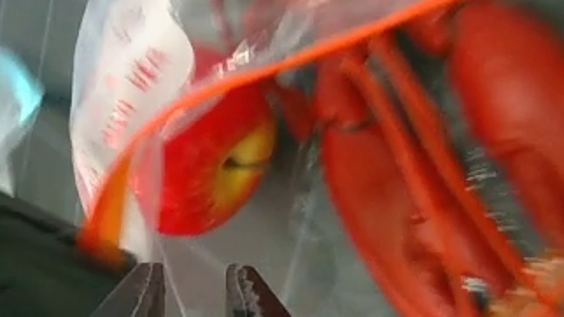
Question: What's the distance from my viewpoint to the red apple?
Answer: 27.0 cm

